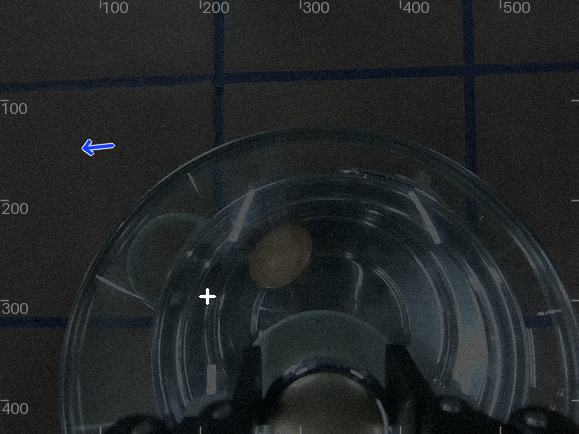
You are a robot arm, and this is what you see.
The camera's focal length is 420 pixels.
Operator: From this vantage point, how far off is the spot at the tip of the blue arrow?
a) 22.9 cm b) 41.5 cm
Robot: b) 41.5 cm
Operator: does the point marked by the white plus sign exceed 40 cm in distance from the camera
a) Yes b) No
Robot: b) No
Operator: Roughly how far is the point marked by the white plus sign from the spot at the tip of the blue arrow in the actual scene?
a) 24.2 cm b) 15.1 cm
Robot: a) 24.2 cm
